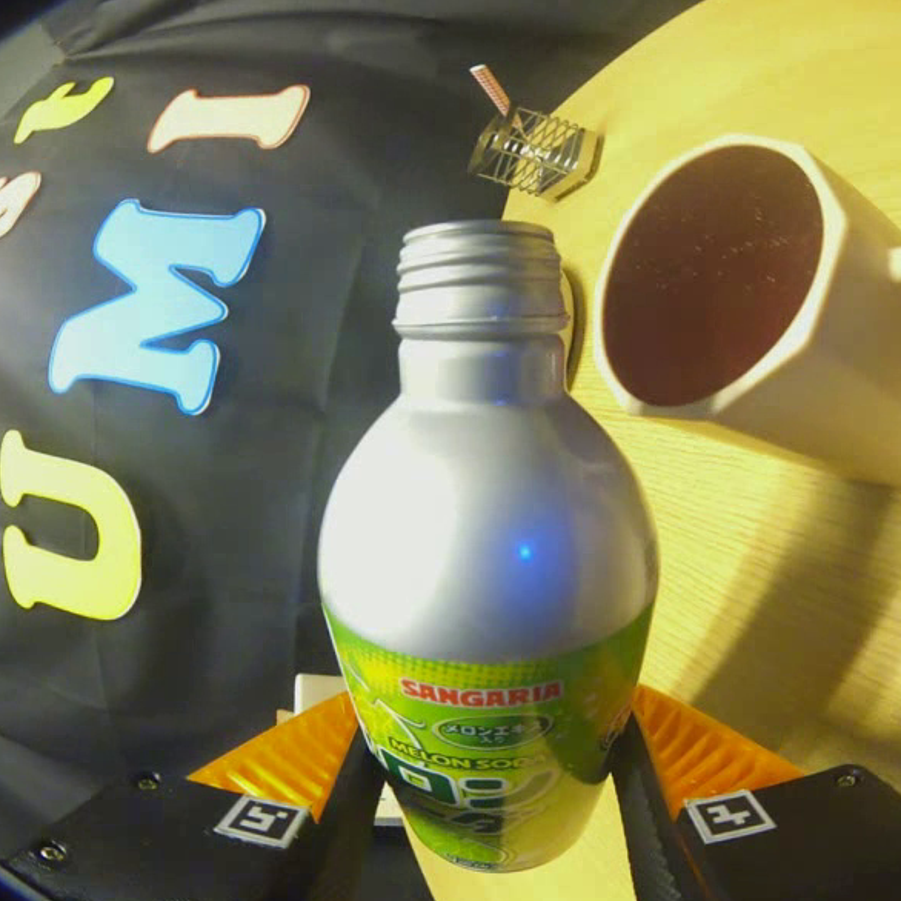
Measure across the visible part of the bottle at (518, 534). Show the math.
Actual size ≈ 6.0 cm
Edges: (320, 591), (643, 500)
Size in the image = √((643 − 320)² + (591 − 500)²) = 336 px
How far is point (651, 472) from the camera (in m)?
0.27
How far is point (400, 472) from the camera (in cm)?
7.8
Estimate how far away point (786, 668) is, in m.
0.16
